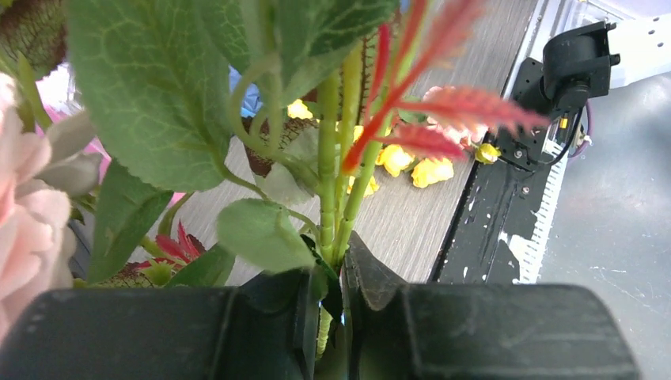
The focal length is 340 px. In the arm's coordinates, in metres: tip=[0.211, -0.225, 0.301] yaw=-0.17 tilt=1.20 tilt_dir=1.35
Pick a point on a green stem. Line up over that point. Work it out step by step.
Green stem: at (329, 86)
Spot straight below the gripper: (328, 233)
Offset right in the picture ≈ -0.009 m
Offset up in the picture ≈ 0.015 m
Picture right, in the arm's axes = (cos(yaw), sin(yaw)) = (cos(-0.17), sin(-0.17)) = (0.986, -0.169)
Picture up, in the arm's axes = (-sin(yaw), cos(yaw)) = (0.169, 0.986)
Move = offset right · picture right + offset up · picture up = -0.009 · (0.986, -0.169) + 0.015 · (0.169, 0.986) = (-0.006, 0.016) m
Goal = tip + move = (0.211, -0.225) + (-0.006, 0.016) = (0.205, -0.209) m
Distance to move = √((-0.006)² + 0.016²) = 0.017 m
Lined up already (within 0.02 m)? 0.017 < 0.02, so yes
